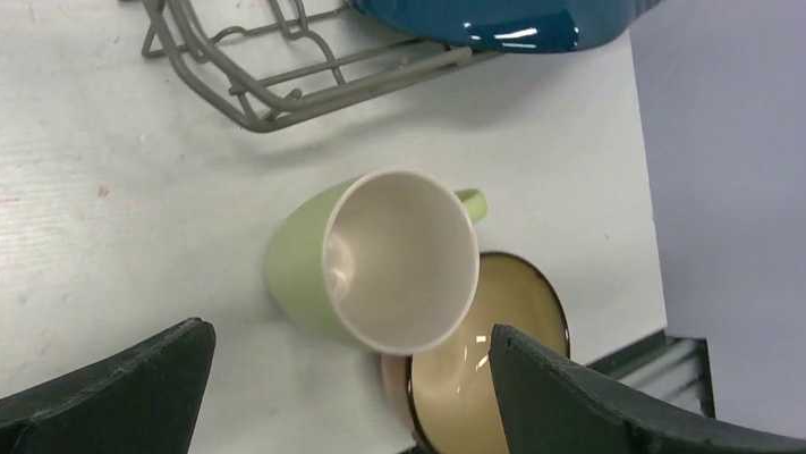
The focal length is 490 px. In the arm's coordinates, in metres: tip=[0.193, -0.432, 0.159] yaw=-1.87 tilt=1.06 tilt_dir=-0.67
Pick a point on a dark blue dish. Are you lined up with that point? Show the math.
Dark blue dish: pixel (500, 25)
Going straight down, the gripper lands at: (218, 321)
Offset right in the image ~ 0.110 m
Offset up in the image ~ 0.152 m
Image right, in the arm's axes = (cos(yaw), sin(yaw)) = (cos(-1.87), sin(-1.87)) = (-0.295, -0.956)
Image up, in the arm's axes = (-sin(yaw), cos(yaw)) = (0.956, -0.295)
Move = offset right * image right + offset up * image up = 0.110 * (-0.295, -0.956) + 0.152 * (0.956, -0.295) = (0.113, -0.150) m
New position = tip + move = (0.193, -0.432) + (0.113, -0.150) = (0.306, -0.582) m
Length of the move = sqrt(0.113**2 + (-0.150)**2) = 0.188 m
Lined up (within 0.02 m)? 0.188 >= 0.02, so no
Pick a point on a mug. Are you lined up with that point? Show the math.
Mug: pixel (373, 249)
Going straight down, the gripper lands at: (218, 321)
Offset right in the image ~ 0.072 m
Offset up in the image ~ 0.041 m
Image right, in the arm's axes = (cos(yaw), sin(yaw)) = (cos(-1.87), sin(-1.87)) = (-0.295, -0.956)
Image up, in the arm's axes = (-sin(yaw), cos(yaw)) = (0.956, -0.295)
Move = offset right * image right + offset up * image up = 0.072 * (-0.295, -0.956) + 0.041 * (0.956, -0.295) = (0.018, -0.081) m
New position = tip + move = (0.193, -0.432) + (0.018, -0.081) = (0.211, -0.513) m
Length of the move = sqrt(0.018**2 + (-0.081)**2) = 0.083 m
Lined up (within 0.02 m)? 0.083 >= 0.02, so no
